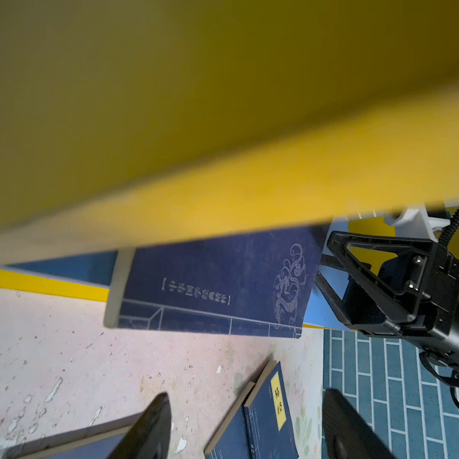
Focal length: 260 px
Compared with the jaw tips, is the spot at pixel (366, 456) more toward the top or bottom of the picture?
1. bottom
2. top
1
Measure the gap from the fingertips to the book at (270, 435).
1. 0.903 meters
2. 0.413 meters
2
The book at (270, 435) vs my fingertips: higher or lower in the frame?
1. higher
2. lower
2
